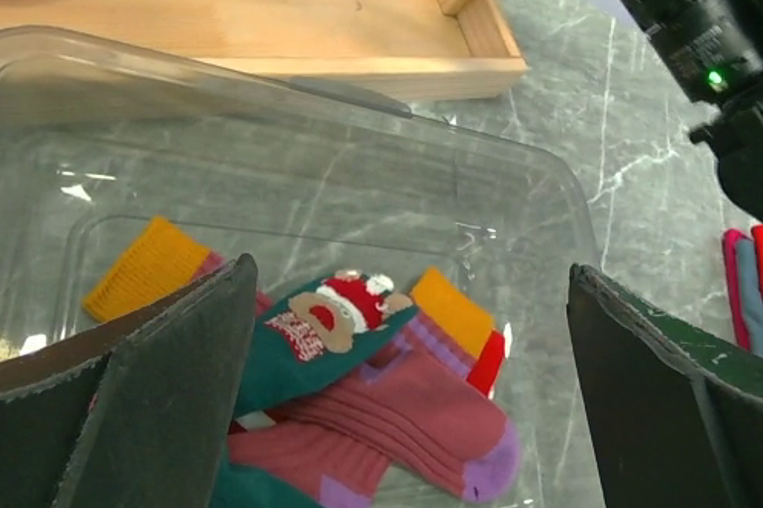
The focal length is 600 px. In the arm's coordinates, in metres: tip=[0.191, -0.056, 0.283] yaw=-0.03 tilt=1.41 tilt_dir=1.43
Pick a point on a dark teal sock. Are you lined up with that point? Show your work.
Dark teal sock: pixel (323, 330)
Spot straight below the gripper: (162, 415)
Offset right in the image ≈ 0.072 m
Offset up in the image ≈ 0.051 m
Image right, in the arm's axes = (cos(yaw), sin(yaw)) = (cos(-0.03), sin(-0.03)) = (1.000, -0.030)
Image up, in the arm's axes = (-sin(yaw), cos(yaw)) = (0.030, 1.000)
Move = offset right * image right + offset up * image up = 0.072 * (1.000, -0.030) + 0.051 * (0.030, 1.000) = (0.074, 0.049) m
Goal = tip + move = (0.191, -0.056) + (0.074, 0.049) = (0.265, -0.007) m
Distance to move = sqrt(0.074^2 + 0.049^2) = 0.089 m
Lined up (within 0.02 m)? 0.089 >= 0.02, so no
